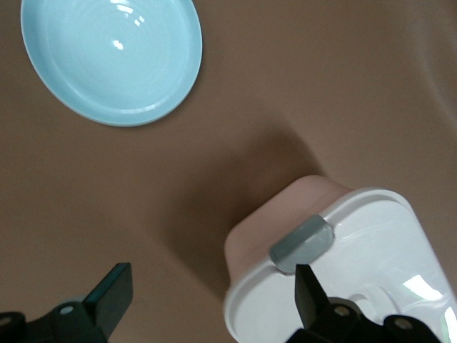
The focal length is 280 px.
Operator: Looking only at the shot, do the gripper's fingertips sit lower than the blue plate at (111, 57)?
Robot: yes
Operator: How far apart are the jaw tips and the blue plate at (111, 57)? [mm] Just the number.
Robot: 280
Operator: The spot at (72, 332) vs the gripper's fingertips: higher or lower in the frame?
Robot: lower
